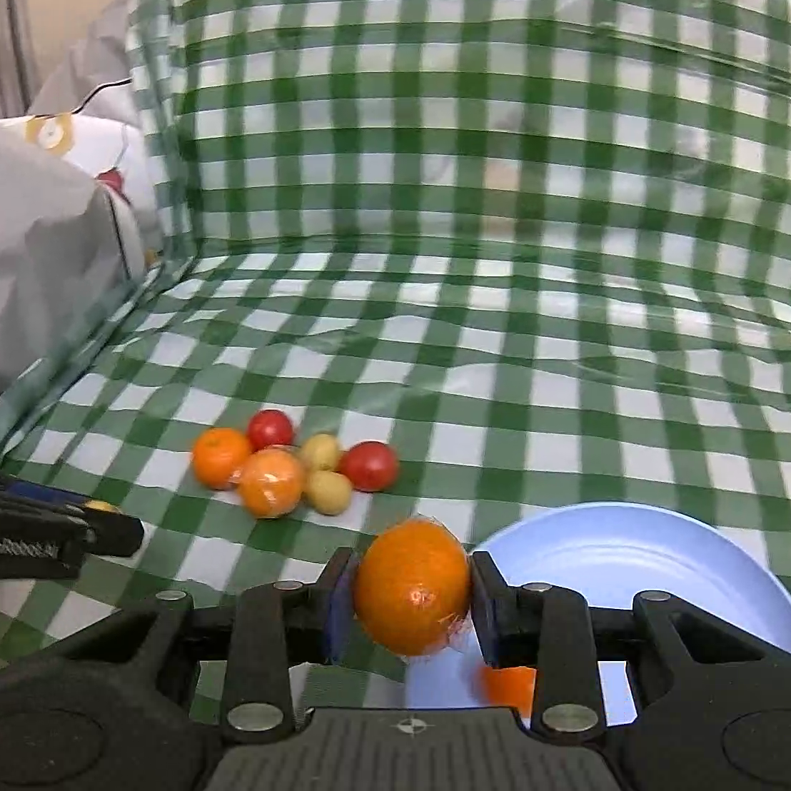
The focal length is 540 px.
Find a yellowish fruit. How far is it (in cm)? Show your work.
Pixel: (329, 492)
Edge pixels: (306, 487), (350, 498)
Apparent span = sqrt((350 - 306)^2 + (498 - 487)^2) = 45 px
Real span: about 2.6 cm
Depth = focal length * real span / apparent span = 540 * 2.6 / 45 = 31.2 cm
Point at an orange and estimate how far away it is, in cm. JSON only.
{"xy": [412, 582], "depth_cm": 12.4}
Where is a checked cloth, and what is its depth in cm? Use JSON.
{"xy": [646, 230], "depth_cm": 46.6}
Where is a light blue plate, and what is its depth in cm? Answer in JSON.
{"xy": [610, 552], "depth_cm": 26.5}
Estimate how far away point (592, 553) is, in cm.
26.6
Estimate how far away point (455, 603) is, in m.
0.124
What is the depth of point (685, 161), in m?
0.416
